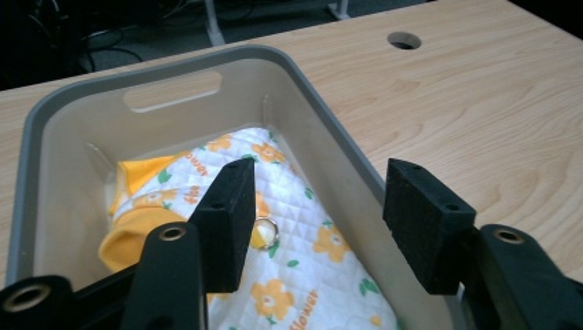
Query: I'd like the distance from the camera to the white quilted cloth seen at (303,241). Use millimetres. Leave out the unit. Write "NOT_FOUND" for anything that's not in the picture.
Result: 214
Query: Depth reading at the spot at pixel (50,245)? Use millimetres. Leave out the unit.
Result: 166
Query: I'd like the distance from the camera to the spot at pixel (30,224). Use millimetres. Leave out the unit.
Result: 159
